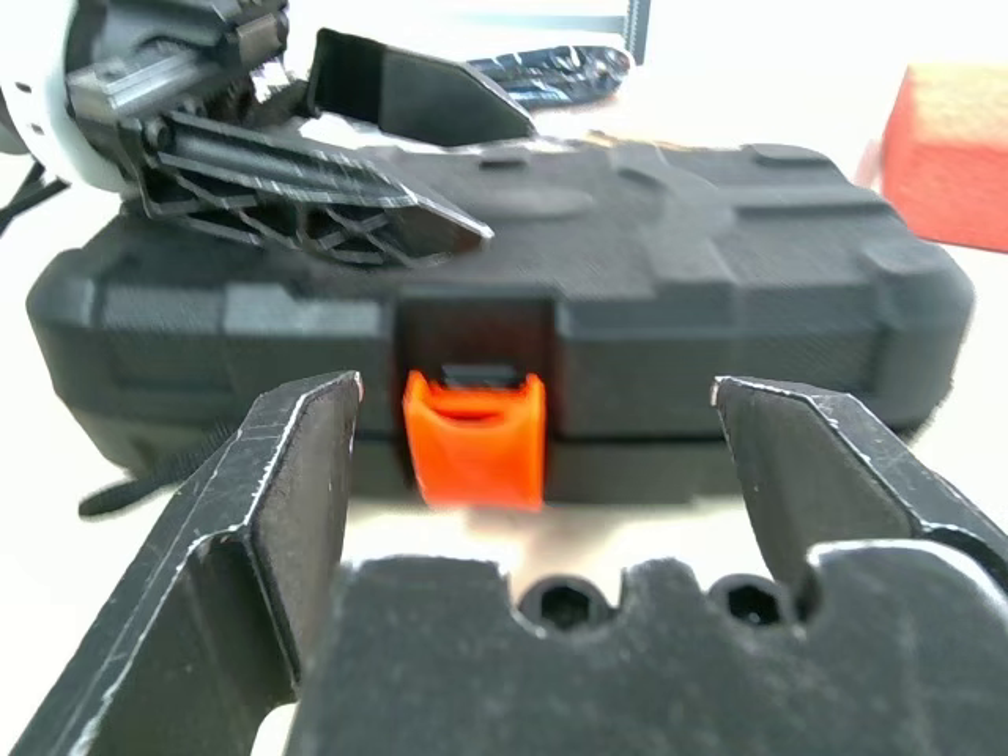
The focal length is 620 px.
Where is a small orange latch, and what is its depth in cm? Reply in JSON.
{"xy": [474, 435], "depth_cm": 13.2}
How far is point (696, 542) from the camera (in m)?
0.155
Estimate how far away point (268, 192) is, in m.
0.127
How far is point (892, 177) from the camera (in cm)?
32.8
